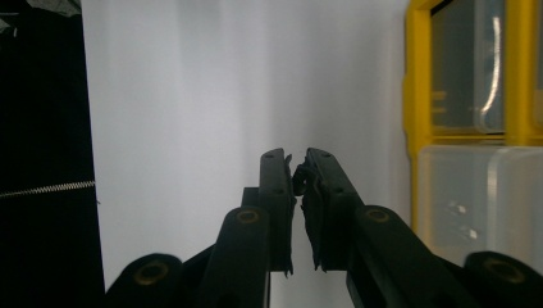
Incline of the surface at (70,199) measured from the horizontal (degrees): 3
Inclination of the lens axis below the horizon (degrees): 82
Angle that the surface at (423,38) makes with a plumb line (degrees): 74
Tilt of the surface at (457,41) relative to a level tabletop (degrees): 88
